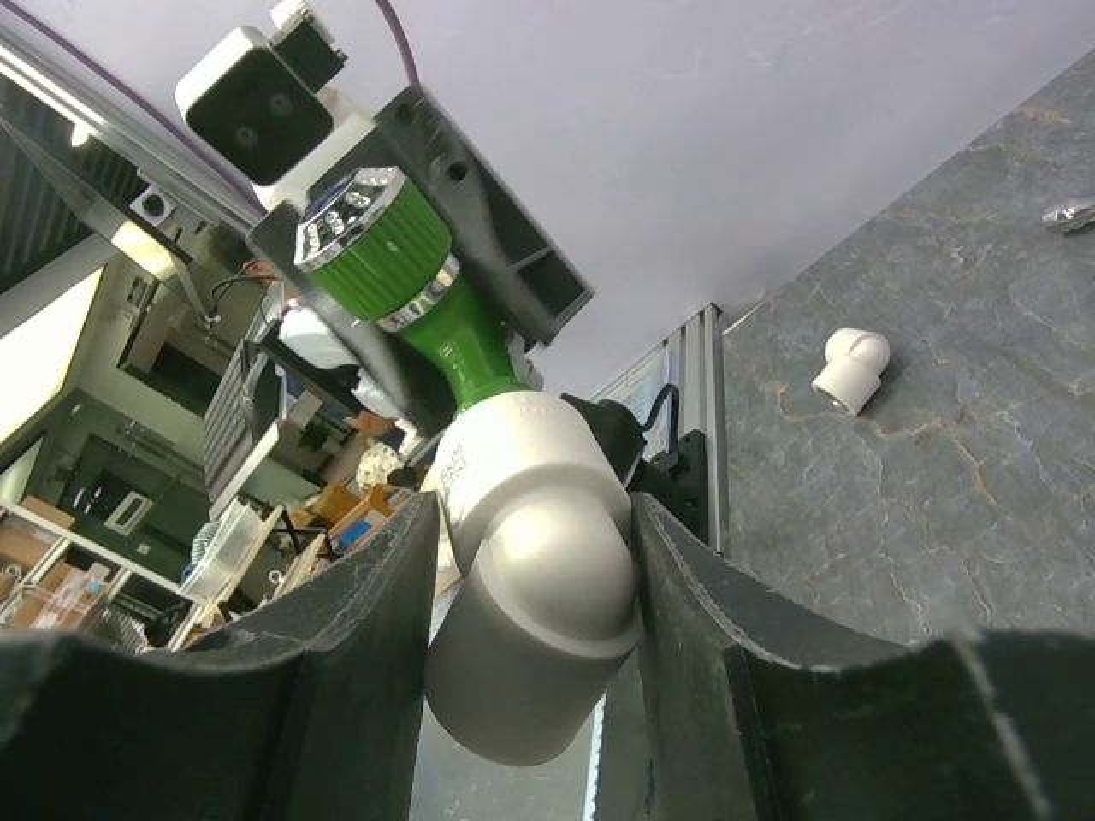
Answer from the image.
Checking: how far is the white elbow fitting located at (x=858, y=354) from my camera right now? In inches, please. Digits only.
18.5

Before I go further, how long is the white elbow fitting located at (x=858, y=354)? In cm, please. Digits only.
5.7

